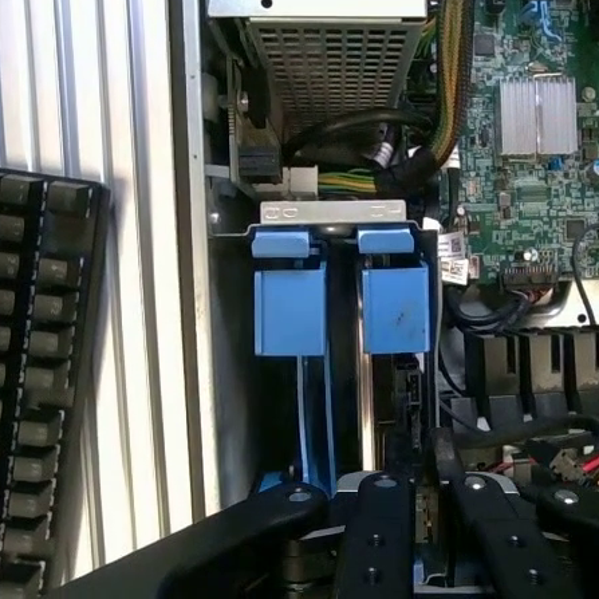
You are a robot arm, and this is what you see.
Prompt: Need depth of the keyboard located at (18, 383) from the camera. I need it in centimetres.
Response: ~28.5 centimetres

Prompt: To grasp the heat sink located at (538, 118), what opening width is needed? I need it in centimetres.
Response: ~4.3 centimetres

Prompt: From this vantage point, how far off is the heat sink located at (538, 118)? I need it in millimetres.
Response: ~297 millimetres

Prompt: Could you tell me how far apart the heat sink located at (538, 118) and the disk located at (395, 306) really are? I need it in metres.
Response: ~0.187 metres

